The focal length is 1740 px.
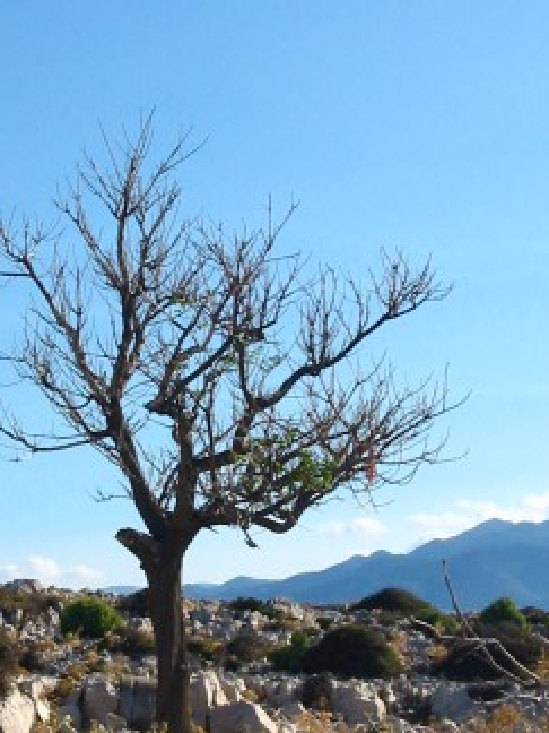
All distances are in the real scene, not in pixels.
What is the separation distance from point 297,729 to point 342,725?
1.96 feet

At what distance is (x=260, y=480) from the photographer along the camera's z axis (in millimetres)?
19909

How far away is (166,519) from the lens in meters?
20.4

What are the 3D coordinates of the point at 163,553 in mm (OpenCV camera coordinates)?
(-1302, 2196, 20363)

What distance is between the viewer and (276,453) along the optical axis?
789 inches

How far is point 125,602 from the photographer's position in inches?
1830

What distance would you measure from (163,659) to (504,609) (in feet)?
86.4

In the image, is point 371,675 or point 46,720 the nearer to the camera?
point 46,720

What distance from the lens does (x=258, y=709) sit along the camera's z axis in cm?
2107

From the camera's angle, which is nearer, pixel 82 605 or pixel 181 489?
pixel 181 489

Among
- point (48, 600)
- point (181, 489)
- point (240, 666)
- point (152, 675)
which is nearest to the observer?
point (181, 489)

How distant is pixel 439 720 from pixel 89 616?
43.2 feet

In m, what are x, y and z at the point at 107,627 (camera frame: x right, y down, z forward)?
(-3.44, 5.38, 35.54)

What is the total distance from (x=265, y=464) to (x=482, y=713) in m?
5.90

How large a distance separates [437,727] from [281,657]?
9.85 meters

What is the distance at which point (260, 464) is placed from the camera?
20.0m

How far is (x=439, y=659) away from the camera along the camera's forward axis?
31.9 metres

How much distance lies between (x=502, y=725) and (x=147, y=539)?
490 centimetres

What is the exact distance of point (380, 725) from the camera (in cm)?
2188

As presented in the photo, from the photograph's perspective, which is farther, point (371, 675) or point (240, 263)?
point (371, 675)

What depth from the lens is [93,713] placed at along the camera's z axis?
70.7ft

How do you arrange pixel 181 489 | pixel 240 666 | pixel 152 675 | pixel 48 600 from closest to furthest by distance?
pixel 181 489 < pixel 152 675 < pixel 240 666 < pixel 48 600

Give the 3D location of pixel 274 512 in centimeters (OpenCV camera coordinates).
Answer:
(0, 169, 2012)
